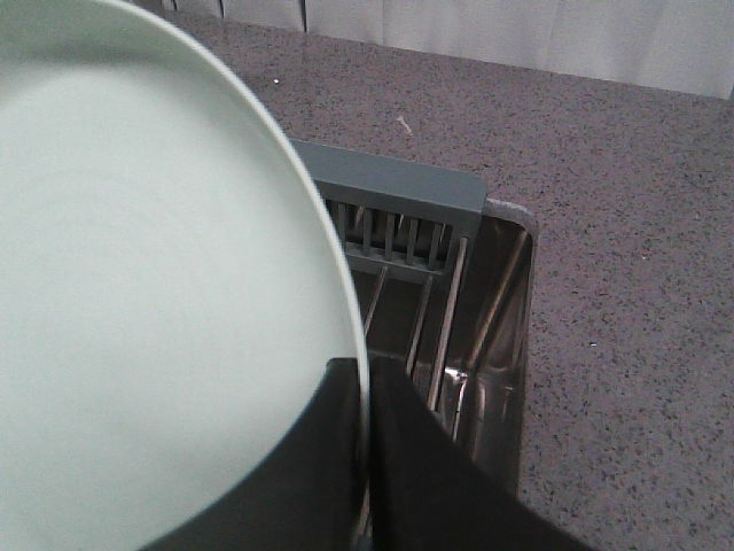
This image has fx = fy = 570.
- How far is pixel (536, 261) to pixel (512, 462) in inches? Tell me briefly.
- Approximately 5.0 inches.
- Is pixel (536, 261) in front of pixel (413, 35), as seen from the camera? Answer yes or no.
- Yes.
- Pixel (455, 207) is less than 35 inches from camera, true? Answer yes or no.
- Yes.
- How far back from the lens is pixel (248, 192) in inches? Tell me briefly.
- It's 5.5 inches away.
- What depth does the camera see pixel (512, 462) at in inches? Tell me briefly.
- Looks like 10.5 inches.
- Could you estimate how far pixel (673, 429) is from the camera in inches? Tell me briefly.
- It's about 10.7 inches away.
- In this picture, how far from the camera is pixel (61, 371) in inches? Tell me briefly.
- Roughly 6.2 inches from the viewpoint.
